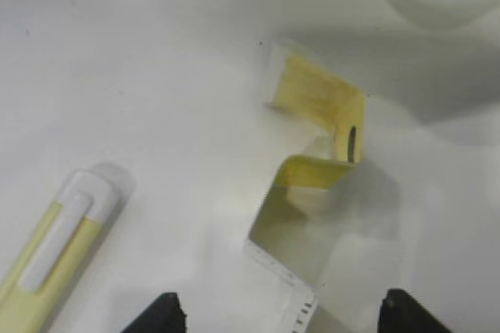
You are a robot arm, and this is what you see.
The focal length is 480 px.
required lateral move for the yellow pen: left
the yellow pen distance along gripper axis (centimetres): 1.4
